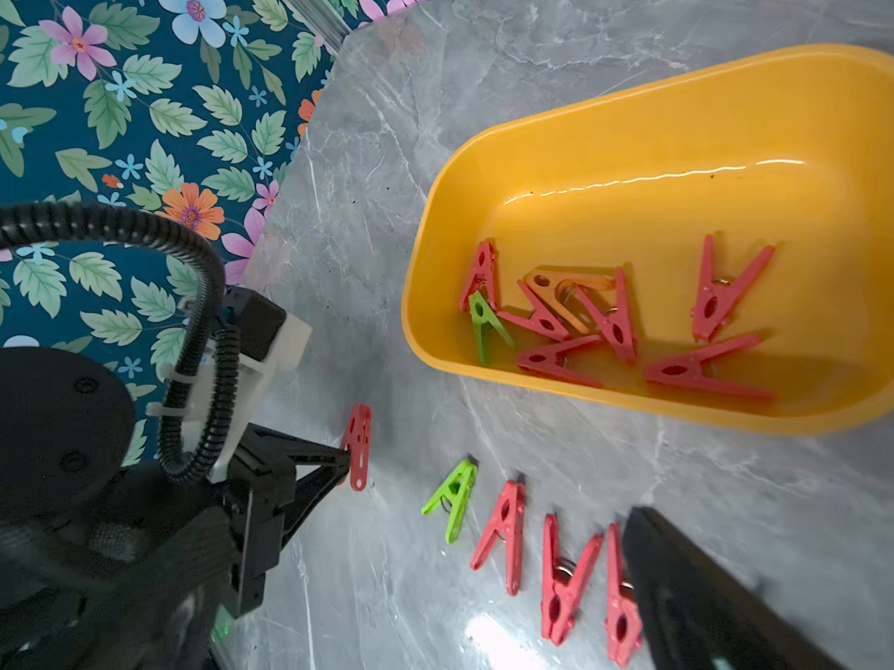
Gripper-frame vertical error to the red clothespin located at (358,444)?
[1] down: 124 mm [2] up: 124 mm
[1] down: 124 mm
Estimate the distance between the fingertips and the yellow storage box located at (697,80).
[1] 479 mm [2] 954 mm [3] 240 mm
[3] 240 mm
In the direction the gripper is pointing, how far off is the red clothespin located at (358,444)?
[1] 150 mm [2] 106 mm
[1] 150 mm
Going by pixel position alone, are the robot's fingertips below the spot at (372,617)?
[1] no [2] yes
[1] no
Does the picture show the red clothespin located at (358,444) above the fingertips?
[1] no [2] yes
[2] yes
